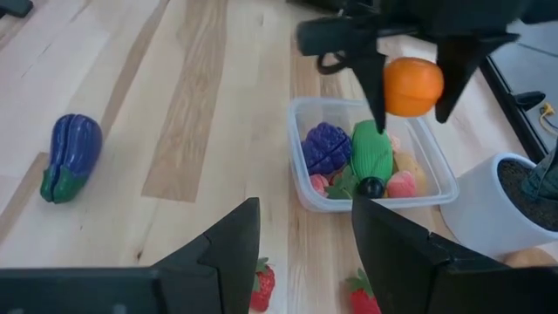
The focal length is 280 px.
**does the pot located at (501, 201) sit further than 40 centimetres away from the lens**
no

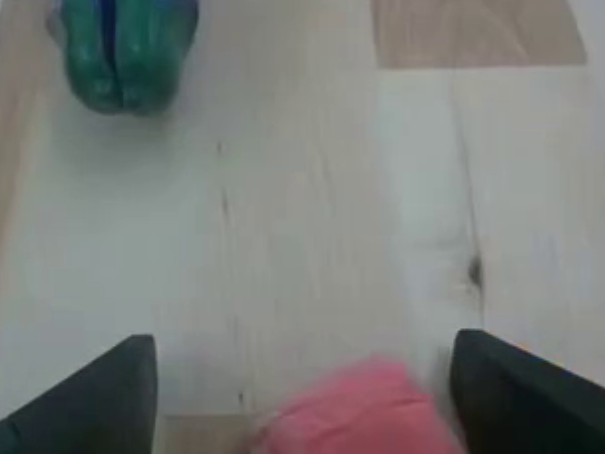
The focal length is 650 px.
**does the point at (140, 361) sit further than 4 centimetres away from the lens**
yes

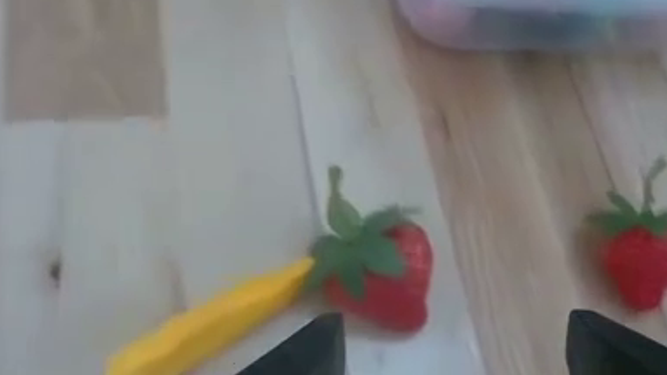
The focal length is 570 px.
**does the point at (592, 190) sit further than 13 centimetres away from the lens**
yes

